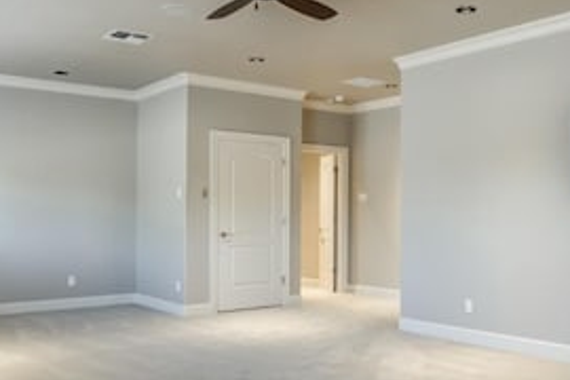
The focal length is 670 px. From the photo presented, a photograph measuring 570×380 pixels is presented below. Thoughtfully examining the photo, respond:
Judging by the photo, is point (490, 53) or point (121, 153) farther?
point (121, 153)

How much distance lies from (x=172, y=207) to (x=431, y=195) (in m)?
3.33

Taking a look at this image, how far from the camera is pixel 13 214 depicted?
8.34 metres

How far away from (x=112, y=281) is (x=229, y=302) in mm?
1744

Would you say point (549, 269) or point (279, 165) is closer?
point (549, 269)

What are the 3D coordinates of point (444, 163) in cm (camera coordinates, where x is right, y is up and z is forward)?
(157, 25, 640)

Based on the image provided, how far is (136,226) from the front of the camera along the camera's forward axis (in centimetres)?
913

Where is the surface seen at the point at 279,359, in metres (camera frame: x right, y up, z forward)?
(-0.03, -1.42, 5.56)

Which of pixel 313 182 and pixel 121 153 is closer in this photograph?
pixel 121 153

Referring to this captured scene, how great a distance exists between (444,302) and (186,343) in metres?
2.48

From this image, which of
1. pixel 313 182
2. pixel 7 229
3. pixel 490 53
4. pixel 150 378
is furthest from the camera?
pixel 313 182

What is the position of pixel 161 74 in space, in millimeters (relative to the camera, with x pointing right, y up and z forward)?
(-1420, 1347, 8076)

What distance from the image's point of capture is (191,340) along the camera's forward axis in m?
6.42

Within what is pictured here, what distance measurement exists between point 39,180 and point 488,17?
5.75 metres

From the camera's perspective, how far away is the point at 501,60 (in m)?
5.89

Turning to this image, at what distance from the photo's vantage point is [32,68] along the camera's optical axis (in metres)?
7.88

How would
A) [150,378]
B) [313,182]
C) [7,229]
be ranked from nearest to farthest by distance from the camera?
[150,378] → [7,229] → [313,182]

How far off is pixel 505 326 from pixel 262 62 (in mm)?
3664

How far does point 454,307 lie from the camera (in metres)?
6.23

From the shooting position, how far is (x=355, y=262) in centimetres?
990

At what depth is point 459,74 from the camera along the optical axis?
6288 mm

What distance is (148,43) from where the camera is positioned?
658cm

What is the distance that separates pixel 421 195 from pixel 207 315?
2.99 meters
